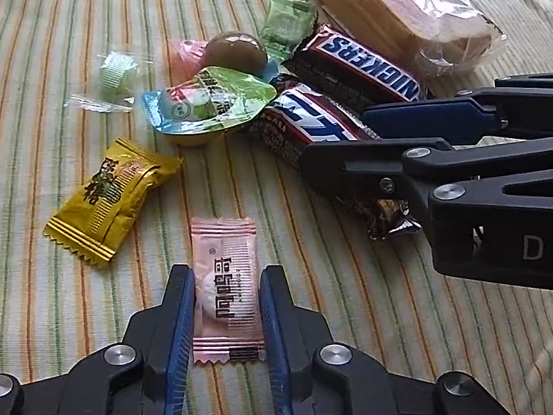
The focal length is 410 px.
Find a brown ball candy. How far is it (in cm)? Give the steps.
Pixel: (235, 51)
Opposite edges: (204, 47), (268, 57)
Apparent span = √((268 − 204)² + (57 − 47)²) = 65 px
True span ≈ 2.7 cm
Depth = focal length × true span ÷ apparent span = 410 × 2.7 ÷ 65 = 17.0 cm
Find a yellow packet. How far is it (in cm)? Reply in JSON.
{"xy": [111, 197], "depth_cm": 12.9}
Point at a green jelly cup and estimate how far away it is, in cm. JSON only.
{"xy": [209, 108], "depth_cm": 14.1}
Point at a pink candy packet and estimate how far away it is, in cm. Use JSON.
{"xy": [224, 289], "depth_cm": 12.3}
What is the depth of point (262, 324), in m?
0.11
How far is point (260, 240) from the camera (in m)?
0.14
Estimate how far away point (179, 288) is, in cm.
10.9
